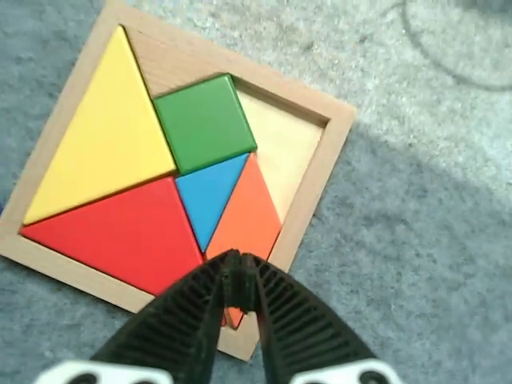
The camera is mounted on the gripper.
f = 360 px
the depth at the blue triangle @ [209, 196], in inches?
I'd estimate 6.1 in.
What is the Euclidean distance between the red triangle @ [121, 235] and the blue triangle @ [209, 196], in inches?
The distance is about 1.6 in.
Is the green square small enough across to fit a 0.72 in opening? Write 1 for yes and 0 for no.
0
